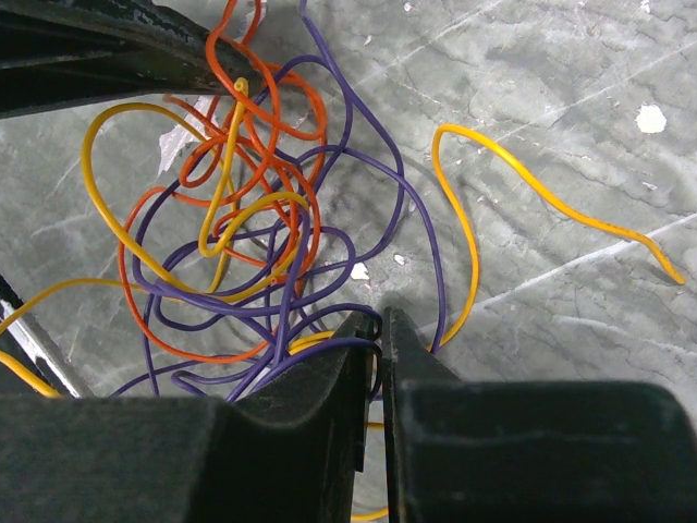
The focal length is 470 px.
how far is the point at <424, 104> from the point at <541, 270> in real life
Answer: about 6.0 cm
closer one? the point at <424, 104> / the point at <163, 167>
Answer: the point at <424, 104>
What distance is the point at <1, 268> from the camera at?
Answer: about 23.9 cm
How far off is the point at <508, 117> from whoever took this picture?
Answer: about 13.0 cm
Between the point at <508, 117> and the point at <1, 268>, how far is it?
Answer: about 23.9 cm
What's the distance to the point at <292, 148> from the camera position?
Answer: about 16.1 cm
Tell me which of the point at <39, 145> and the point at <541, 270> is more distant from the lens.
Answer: the point at <39, 145>
